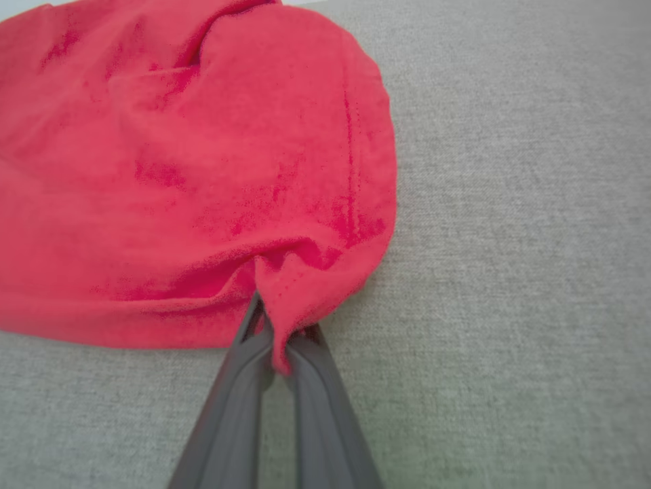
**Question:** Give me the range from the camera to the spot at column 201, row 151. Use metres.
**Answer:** 0.126 metres.

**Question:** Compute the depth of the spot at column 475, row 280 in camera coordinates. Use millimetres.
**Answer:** 112 millimetres.

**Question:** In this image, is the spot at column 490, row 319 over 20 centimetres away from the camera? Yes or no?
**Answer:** No.

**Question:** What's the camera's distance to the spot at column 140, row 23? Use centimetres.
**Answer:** 15.3 centimetres.

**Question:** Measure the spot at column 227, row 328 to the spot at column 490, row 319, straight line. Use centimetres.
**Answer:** 7.9 centimetres.

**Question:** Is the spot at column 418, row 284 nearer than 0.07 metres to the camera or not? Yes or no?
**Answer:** No.

